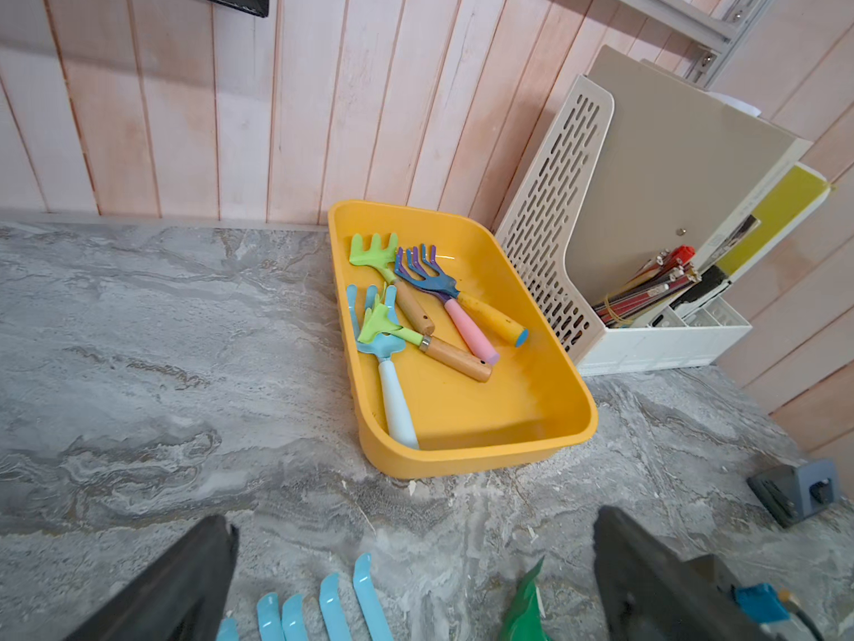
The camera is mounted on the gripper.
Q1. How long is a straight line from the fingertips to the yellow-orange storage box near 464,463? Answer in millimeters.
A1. Around 232 millimeters, I'd say.

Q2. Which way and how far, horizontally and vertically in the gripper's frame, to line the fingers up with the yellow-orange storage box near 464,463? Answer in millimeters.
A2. It's 44 millimeters right and 158 millimeters down in the gripper's frame.

